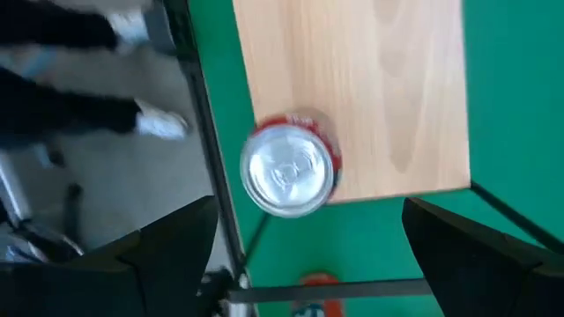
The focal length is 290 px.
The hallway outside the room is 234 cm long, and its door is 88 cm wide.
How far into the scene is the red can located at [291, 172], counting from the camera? The depth is 0.169 m.
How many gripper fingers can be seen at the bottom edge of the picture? Two
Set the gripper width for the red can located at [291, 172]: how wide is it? Close to 0.058 m.
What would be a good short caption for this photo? Robot gripper above a drink can
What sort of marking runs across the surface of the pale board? It has a light wood grain with soft streaks running along it.
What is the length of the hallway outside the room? The hallway outside the room is 234 cm long.
